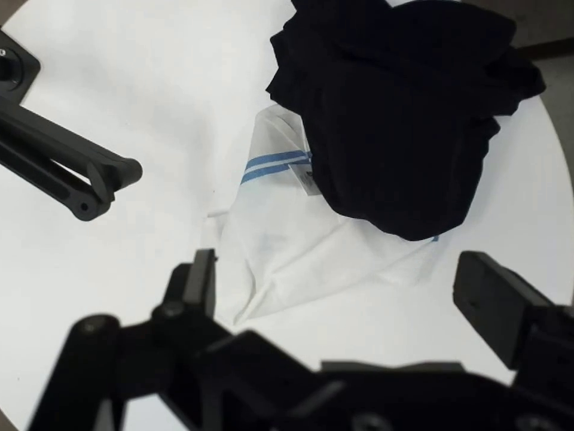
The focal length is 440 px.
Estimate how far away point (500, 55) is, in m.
0.464
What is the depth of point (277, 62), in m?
0.539
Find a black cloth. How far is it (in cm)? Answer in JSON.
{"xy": [397, 76], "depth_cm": 43.6}
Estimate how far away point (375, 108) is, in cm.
44.3
